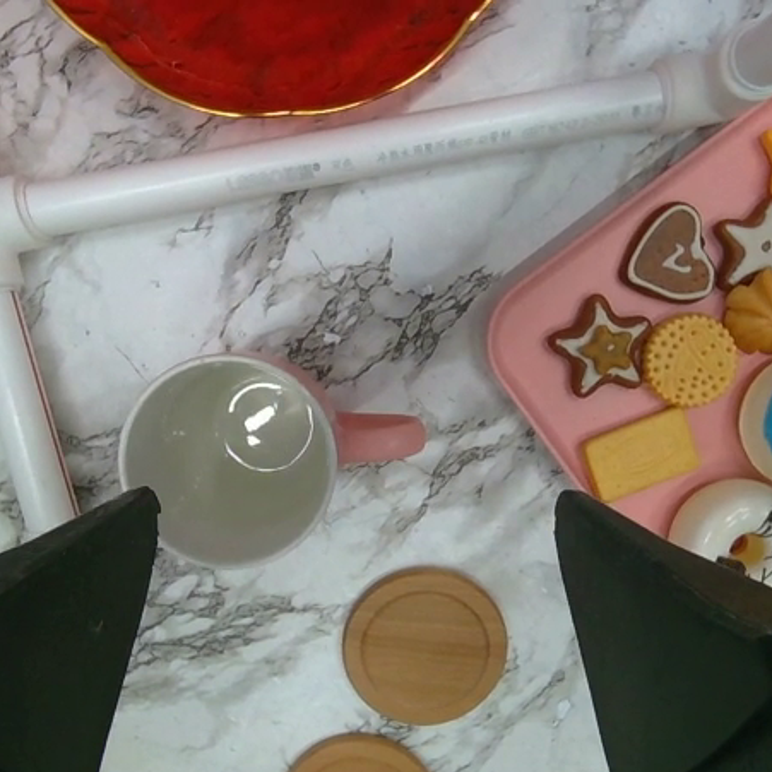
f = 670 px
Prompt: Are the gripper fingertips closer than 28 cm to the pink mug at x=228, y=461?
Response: yes

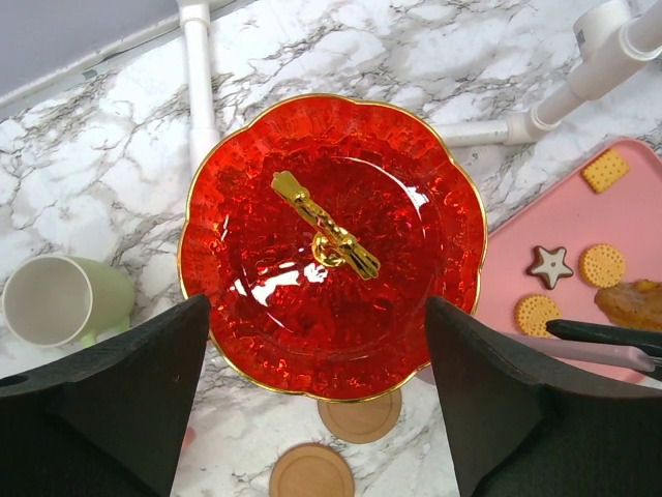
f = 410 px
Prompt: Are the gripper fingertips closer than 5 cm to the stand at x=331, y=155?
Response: no

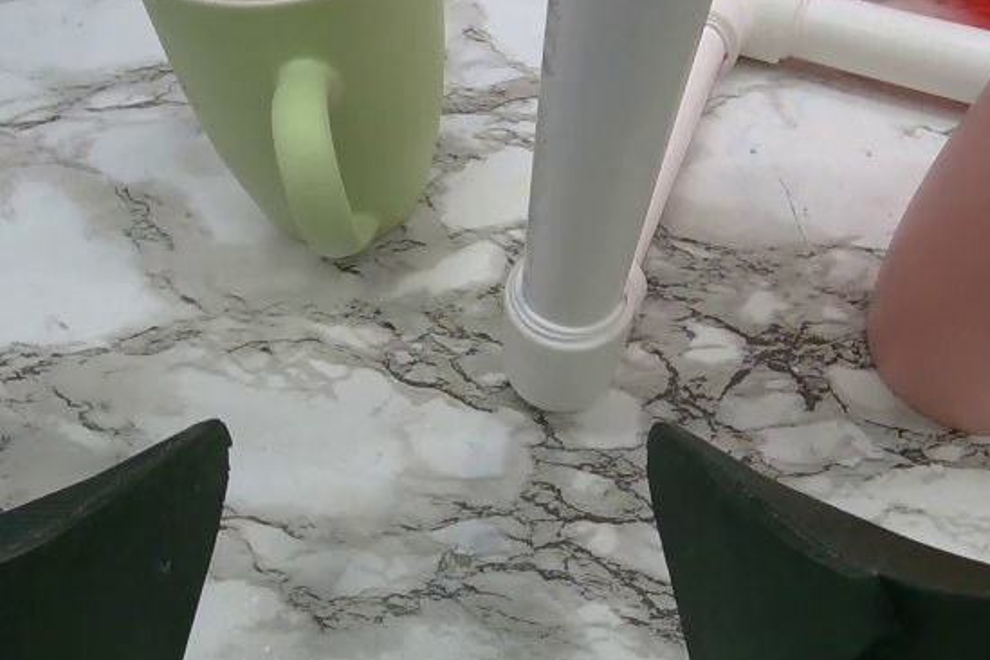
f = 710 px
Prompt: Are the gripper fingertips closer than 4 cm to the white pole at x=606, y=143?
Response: no

